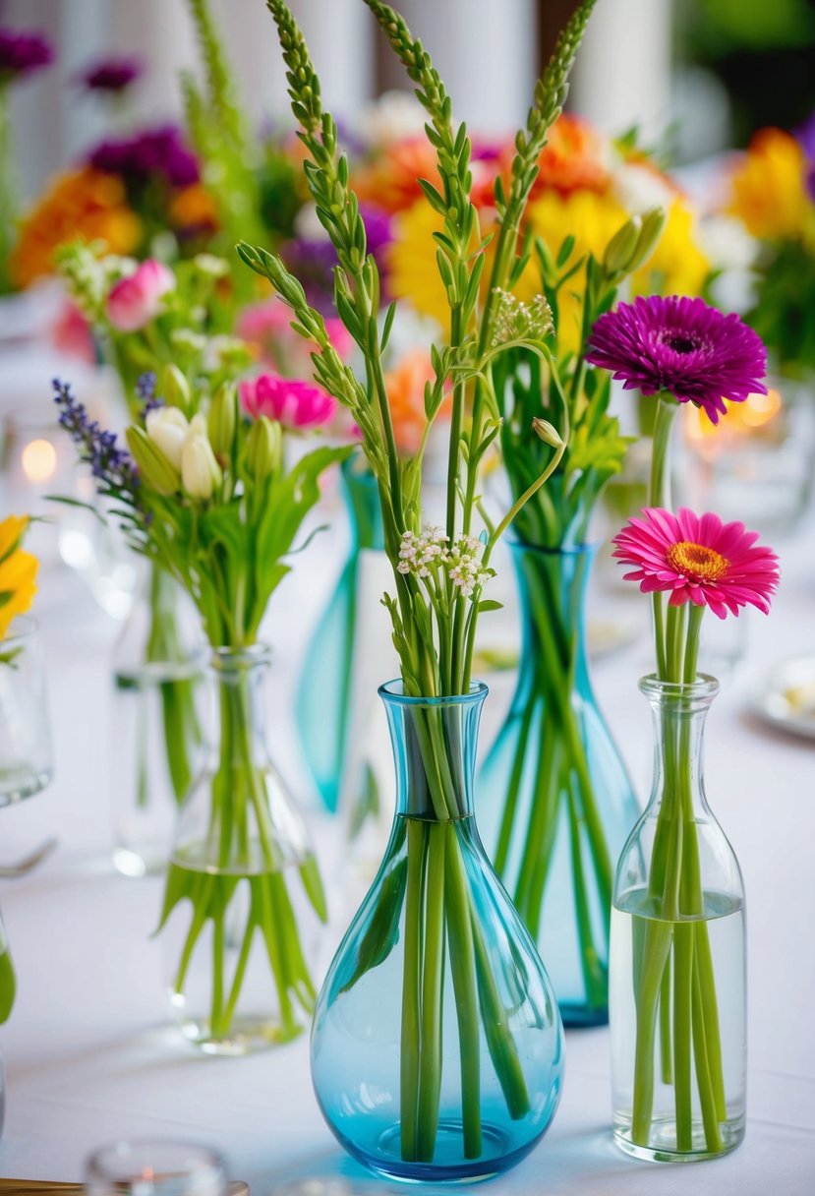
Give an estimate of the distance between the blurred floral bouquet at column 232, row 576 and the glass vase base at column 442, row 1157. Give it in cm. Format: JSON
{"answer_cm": 29.8}
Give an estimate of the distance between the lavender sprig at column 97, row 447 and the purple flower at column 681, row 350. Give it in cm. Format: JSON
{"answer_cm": 33.5}
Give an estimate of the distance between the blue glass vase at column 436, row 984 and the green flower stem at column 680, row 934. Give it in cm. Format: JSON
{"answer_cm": 10.6}
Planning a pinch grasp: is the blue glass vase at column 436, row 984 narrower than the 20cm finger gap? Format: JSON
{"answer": true}
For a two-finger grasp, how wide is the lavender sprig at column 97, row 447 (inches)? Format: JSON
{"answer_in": 0.8}
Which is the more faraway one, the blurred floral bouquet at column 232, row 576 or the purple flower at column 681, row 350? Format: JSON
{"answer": "blurred floral bouquet"}
